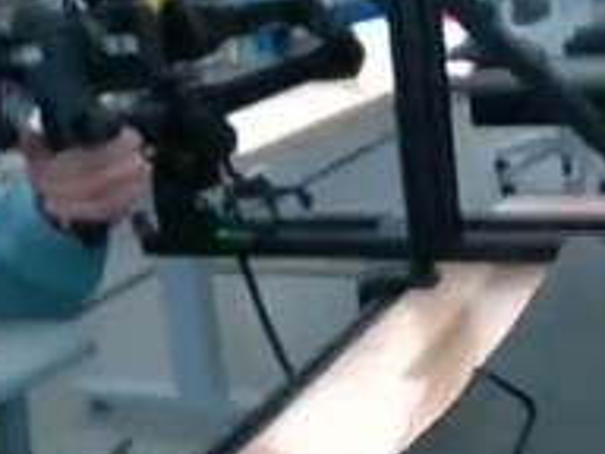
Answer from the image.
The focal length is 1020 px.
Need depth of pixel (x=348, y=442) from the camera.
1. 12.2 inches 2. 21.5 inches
2
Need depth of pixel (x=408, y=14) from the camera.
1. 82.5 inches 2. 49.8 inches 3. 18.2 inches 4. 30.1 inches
4
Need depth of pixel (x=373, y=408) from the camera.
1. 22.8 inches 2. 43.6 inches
1
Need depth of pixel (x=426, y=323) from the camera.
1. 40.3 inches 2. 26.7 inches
2
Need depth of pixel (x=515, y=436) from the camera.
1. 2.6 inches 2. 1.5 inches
1
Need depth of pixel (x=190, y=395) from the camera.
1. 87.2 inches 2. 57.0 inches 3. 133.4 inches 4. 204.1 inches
1
